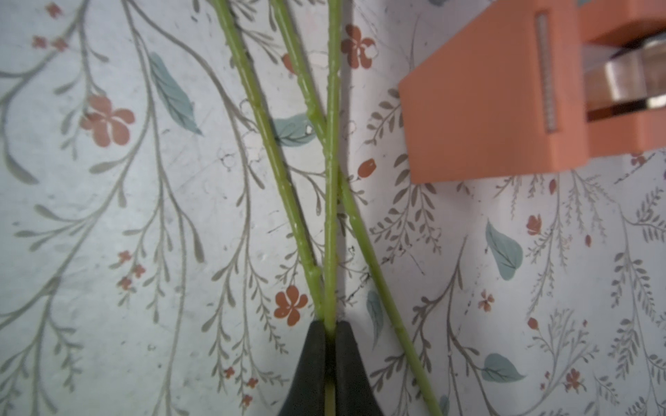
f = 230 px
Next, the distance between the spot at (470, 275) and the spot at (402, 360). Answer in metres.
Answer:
0.053
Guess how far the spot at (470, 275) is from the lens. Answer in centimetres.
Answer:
12.0
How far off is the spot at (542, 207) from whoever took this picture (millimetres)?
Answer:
132
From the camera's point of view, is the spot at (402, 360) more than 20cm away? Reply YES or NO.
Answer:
NO
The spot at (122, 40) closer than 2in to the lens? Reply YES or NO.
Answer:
NO
